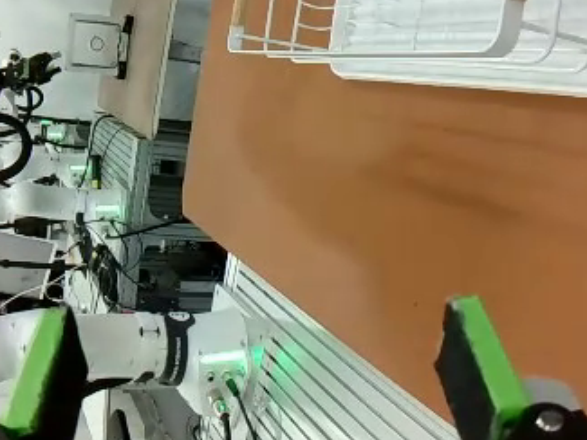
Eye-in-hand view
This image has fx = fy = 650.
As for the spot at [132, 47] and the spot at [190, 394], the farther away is the spot at [132, 47].
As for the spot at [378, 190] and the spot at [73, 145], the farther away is the spot at [73, 145].
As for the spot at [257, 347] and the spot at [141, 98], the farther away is the spot at [141, 98].
